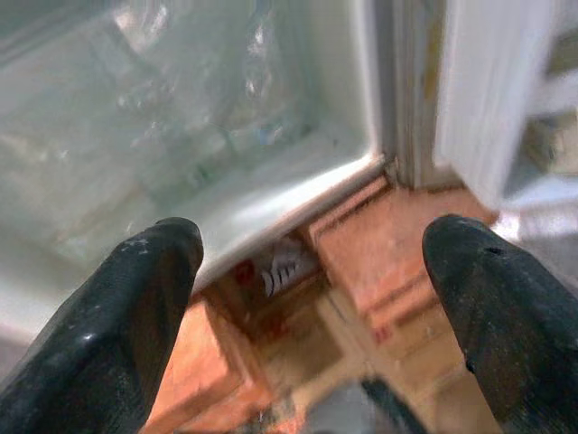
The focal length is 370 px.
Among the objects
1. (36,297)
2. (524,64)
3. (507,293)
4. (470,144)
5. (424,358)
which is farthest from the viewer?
(424,358)

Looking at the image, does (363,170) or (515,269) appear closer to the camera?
(515,269)

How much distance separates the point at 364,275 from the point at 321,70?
9.12 inches

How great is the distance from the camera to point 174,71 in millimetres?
344

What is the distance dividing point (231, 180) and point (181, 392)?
24.0 centimetres

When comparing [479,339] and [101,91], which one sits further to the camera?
[101,91]

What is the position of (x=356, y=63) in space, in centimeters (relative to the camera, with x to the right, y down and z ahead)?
(6.0, -14.3, 34.6)

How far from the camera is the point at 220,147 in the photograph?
43.1cm

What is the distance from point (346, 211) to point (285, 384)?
28.6 centimetres

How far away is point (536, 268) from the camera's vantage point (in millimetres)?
68

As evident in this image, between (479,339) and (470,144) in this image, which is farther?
(470,144)

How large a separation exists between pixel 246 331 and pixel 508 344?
0.566m

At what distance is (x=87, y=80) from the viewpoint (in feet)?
1.020

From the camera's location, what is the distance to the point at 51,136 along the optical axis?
1.069 ft

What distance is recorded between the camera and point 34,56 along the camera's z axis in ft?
0.924

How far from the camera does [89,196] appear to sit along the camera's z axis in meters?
0.384

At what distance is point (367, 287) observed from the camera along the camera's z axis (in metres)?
0.402

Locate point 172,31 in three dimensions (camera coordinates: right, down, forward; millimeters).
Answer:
(-105, -160, 319)

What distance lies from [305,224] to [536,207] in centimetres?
24.2

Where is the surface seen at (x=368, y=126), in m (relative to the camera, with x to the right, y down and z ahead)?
(0.083, -0.098, 0.403)

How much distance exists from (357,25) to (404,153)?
5.60 inches

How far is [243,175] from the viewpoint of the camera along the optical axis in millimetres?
452

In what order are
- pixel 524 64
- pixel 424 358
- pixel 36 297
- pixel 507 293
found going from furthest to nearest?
pixel 424 358 > pixel 36 297 > pixel 524 64 > pixel 507 293
